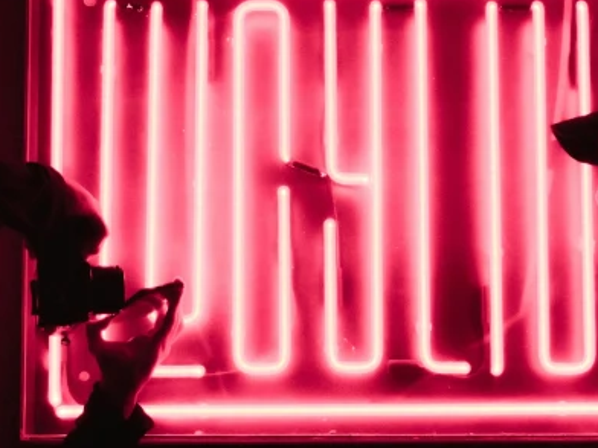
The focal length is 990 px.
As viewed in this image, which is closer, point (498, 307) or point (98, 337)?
point (98, 337)

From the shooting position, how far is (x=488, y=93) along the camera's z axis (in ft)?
8.75

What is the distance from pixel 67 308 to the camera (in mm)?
1483

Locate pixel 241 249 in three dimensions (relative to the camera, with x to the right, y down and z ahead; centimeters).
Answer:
(-15, 7, 267)

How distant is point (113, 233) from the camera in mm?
2678

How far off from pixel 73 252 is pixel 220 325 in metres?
1.24

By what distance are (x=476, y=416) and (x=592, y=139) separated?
850 millimetres

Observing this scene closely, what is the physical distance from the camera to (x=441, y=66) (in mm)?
2703

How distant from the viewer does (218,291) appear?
8.81ft

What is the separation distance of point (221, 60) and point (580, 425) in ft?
4.55

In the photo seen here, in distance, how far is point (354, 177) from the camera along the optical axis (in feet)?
8.79

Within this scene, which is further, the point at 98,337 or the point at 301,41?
the point at 301,41

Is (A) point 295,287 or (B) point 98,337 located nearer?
(B) point 98,337

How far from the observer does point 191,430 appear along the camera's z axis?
267 cm

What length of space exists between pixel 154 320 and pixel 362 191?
2.24ft

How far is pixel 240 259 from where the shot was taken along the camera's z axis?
8.76ft

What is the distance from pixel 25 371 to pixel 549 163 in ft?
4.91

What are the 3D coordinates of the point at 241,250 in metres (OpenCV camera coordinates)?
(-0.15, 0.07, 2.67)

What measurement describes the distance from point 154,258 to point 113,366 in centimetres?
66

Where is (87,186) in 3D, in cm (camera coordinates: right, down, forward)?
(-56, -10, 268)

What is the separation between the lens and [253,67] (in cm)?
271
